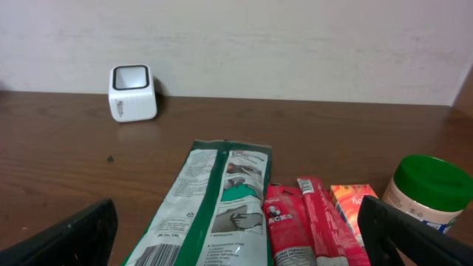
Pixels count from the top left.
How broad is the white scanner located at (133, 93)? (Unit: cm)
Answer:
I'd put it at 8.9 cm.
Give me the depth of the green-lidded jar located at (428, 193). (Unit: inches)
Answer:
9.5 in, roughly.
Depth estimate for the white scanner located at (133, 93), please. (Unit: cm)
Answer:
It's about 47.4 cm away.
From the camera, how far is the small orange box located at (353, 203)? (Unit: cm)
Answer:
It's roughly 28.7 cm from the lens.
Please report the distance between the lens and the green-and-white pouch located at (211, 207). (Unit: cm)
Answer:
26.7 cm, roughly.
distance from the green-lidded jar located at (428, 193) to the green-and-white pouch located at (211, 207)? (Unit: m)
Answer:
Straight line: 0.225 m.
